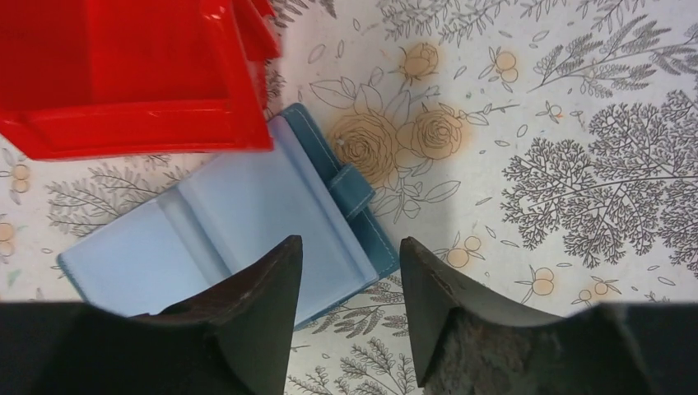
### How far are the fingers' ends from the floral-printed table covering at 504,107? Report lengths in mm.
That's about 112 mm.

### Give the distance from the end effector fingertips to the red bin at 132,74. Report lengths in mm.
approx 157 mm

### How far sideways must you move the gripper to be aligned with the blue card holder at 262,197? Report lengths in mm.
46 mm to the left, more or less.

### tcp to the blue card holder at 262,197 along the approach axis, how far
Report lengths in mm.
39 mm forward.

